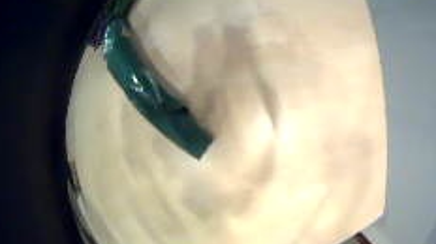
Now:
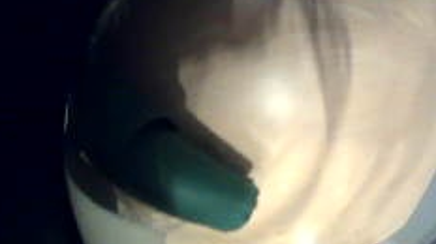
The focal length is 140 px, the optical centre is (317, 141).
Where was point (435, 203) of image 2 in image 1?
[429, 201]
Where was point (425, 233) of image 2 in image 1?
[429, 234]
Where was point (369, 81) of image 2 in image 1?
[273, 88]
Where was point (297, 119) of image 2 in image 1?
[244, 106]
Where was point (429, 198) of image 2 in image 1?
[422, 197]
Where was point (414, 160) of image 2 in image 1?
[335, 133]
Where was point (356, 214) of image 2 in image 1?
[298, 173]
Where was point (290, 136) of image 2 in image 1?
[242, 113]
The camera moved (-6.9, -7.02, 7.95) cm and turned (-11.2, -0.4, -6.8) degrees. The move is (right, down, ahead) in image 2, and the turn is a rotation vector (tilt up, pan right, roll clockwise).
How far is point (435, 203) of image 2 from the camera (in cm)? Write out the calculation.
In image 1: (429, 201)
Lens distortion: too large to triangulate
Depth by eye ≈ 65.0 cm
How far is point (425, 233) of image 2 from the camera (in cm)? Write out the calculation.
In image 1: (429, 234)
Lens distortion: too large to triangulate
Depth by eye ≈ 73.5 cm
